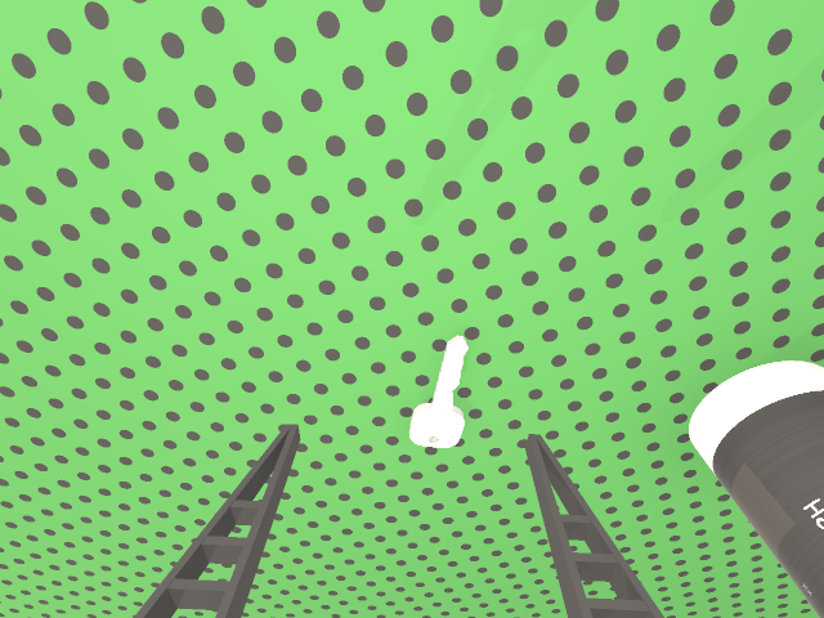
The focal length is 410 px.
Tell the distance of the fingers tips to the key at (442, 412). (in cm)
Approx. 4.2 centimetres.

Tell the distance of the fingers tips to point (466, 151). (in cm)
Approx. 7.7 centimetres.

Tell the distance of the fingers tips to point (168, 234). (in cm)
Approx. 9.1 centimetres.

Tell the distance of the fingers tips to point (276, 534). (in cm)
Approx. 13.0 centimetres.

